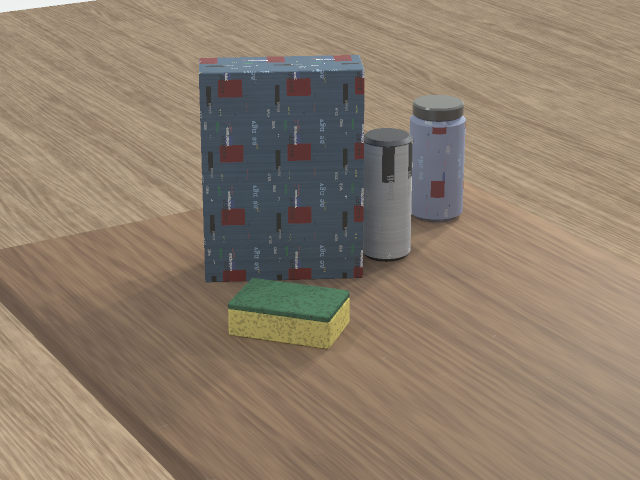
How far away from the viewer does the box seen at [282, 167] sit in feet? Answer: 5.2 feet
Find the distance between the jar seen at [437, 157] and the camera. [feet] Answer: 5.7 feet
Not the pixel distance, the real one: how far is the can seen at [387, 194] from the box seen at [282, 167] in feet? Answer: 0.4 feet
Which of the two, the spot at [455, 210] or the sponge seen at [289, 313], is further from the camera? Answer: The spot at [455, 210]
